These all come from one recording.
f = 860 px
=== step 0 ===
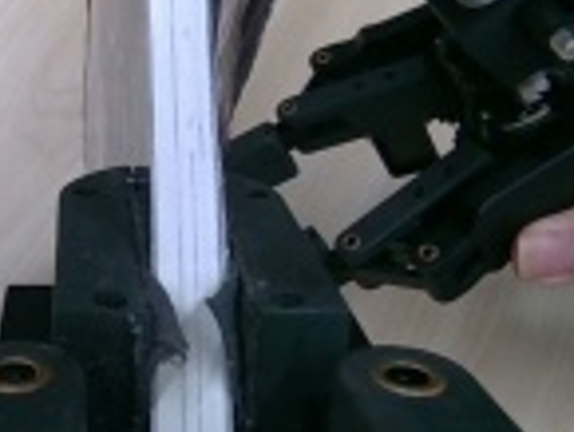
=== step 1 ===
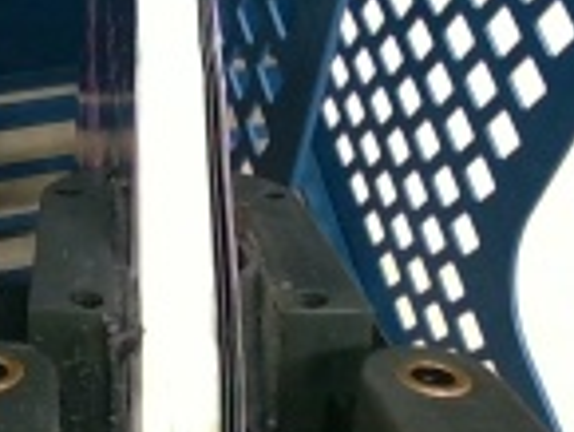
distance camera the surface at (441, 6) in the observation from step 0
25.2 centimeters

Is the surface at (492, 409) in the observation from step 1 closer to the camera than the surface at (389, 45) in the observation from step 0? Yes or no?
yes

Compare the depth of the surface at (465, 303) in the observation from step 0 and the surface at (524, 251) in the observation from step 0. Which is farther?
the surface at (465, 303) in the observation from step 0

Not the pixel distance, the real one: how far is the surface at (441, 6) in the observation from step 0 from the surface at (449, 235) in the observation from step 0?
6.4 centimeters

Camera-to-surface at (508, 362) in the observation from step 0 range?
38.1 centimeters

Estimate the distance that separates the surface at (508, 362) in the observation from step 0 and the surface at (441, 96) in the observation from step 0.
14.2 centimeters

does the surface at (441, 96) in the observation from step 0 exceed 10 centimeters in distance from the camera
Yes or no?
yes

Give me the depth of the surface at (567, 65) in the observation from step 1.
25.1 centimeters

